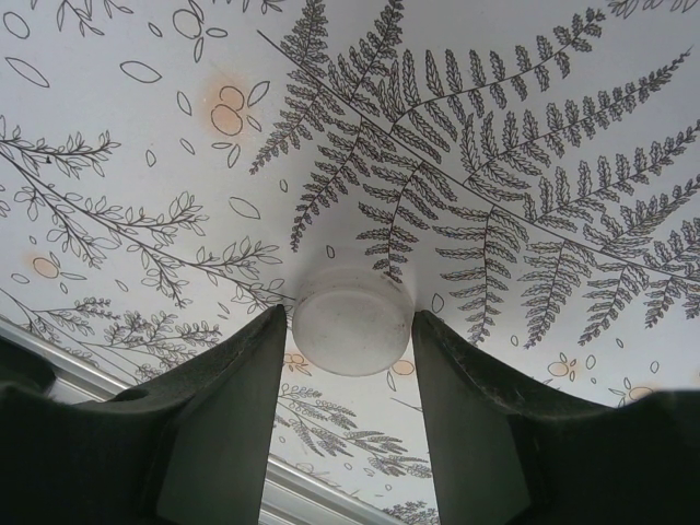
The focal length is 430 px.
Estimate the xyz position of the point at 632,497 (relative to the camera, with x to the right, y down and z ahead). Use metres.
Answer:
(0.025, 0.021, 0.039)

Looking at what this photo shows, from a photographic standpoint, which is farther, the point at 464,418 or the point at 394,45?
the point at 394,45

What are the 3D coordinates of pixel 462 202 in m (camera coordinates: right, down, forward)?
(0.032, -0.017, 0.124)

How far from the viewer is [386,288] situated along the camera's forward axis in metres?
0.140

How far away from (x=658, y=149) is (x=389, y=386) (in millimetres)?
118

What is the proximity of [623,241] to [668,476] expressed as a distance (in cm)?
10.9

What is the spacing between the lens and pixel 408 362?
6.37 inches

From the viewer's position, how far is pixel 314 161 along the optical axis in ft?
0.399

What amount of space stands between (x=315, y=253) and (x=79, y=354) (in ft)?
0.387

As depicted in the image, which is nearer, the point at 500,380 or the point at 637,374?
the point at 500,380

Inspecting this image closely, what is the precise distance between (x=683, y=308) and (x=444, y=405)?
0.095 m

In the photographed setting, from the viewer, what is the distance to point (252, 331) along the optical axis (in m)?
0.115

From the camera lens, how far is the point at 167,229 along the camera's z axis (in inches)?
5.48

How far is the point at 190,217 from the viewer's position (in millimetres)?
136

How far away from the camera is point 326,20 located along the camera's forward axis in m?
0.102

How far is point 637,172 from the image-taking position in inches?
4.49

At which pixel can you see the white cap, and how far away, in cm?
(352, 323), 13.6 cm

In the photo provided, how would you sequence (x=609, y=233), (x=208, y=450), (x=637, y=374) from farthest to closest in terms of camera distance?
(x=637, y=374) → (x=609, y=233) → (x=208, y=450)
